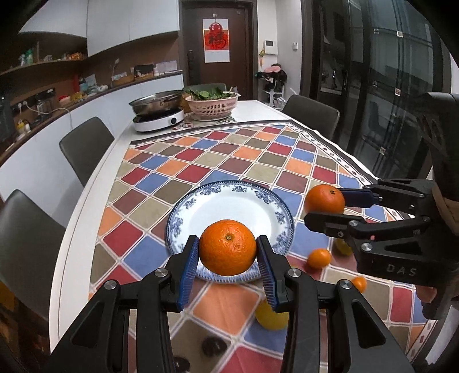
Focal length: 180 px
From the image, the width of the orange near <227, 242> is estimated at 3.6 cm.
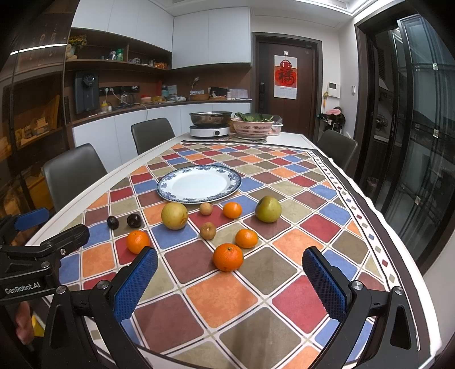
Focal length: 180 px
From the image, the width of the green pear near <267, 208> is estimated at 4.6 cm.
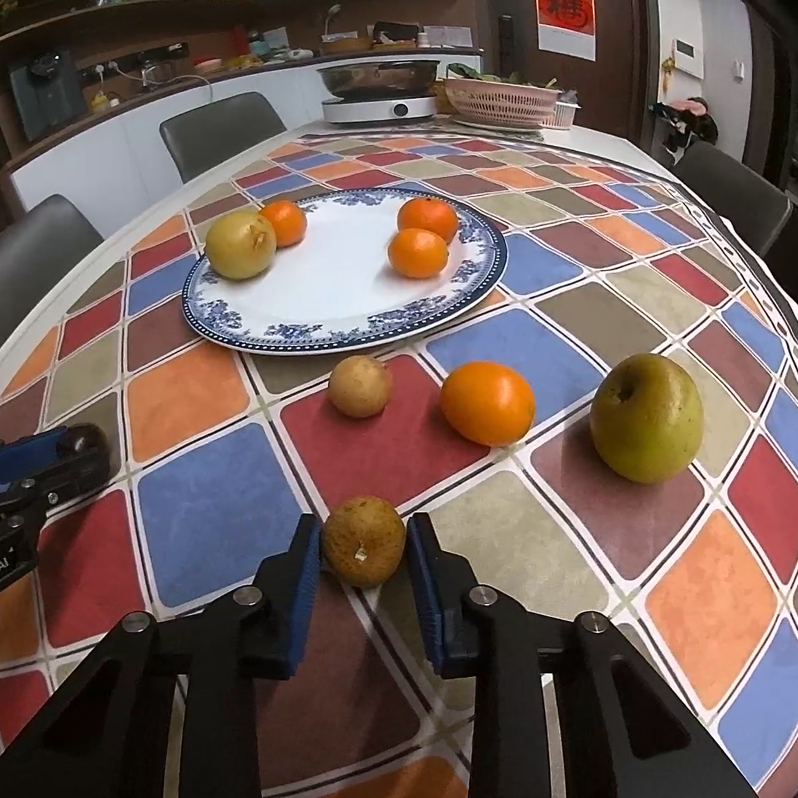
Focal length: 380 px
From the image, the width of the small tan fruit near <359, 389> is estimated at 2.5 cm.
